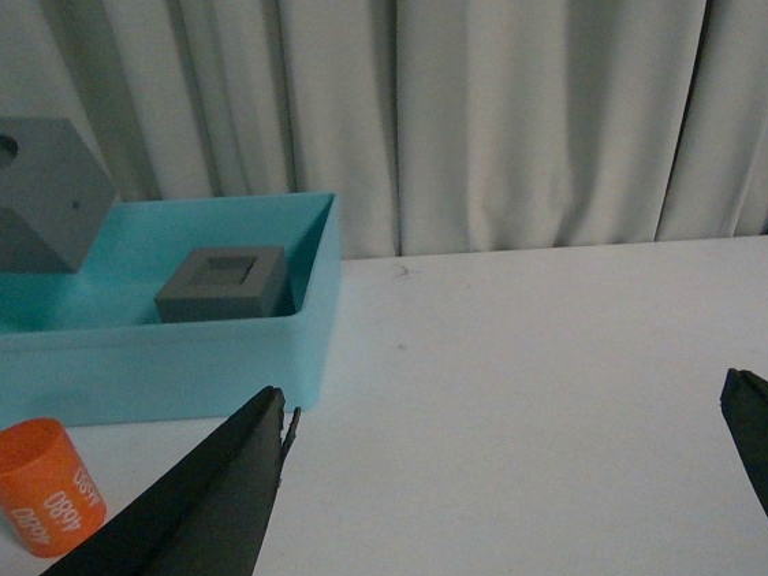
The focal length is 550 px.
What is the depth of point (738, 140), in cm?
60.9
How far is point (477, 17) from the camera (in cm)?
52.1
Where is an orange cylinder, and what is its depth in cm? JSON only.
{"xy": [52, 505], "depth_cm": 33.6}
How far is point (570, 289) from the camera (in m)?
0.61
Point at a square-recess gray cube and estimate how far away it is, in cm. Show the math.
Position in the image: (223, 282)
Endpoints: (163, 286), (288, 279)
Span in the image = sqrt((288 - 163)**2 + (286 - 279)**2) = 125 px
True span ~ 11.0 cm
Distance = focal length * true span / span in the image = 550 * 11.0 / 125 = 48.4 cm
